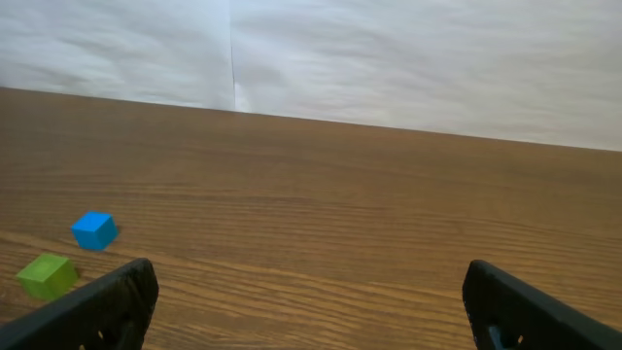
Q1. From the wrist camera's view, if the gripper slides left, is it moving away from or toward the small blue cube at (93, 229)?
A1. toward

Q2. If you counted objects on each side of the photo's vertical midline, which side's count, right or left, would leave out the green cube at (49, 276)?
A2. right

